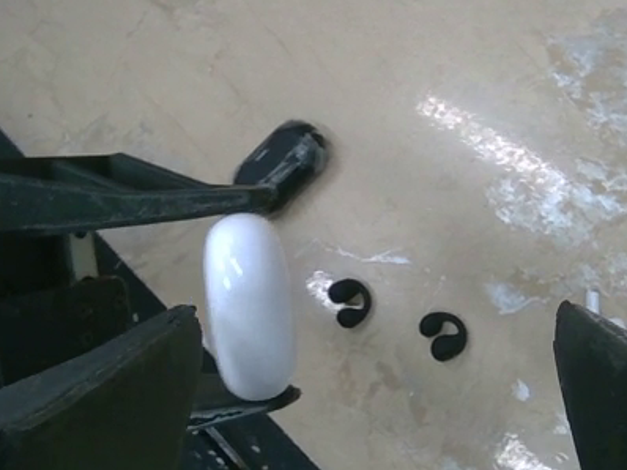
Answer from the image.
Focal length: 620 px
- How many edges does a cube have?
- 12 edges
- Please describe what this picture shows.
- A dark gripper is around a smooth white rounded object above a worn beige surface, where two small black C-shaped items lie nearby.
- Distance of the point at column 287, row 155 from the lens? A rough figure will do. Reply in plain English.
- The camera is separated from the point at column 287, row 155 by 0.37 m.
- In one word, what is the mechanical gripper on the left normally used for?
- Grasping
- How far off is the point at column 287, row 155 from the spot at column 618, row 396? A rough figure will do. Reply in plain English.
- The distance of the spot at column 618, row 396 from the point at column 287, row 155 is about 0.28 m.
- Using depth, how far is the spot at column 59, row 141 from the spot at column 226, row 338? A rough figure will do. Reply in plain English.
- The spot at column 226, row 338 lies at a distance from the spot at column 59, row 141 of about 0.39 m.
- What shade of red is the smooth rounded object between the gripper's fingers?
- The rounded object is not red; it is white.
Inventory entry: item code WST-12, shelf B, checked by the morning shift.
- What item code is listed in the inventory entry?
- WST-12
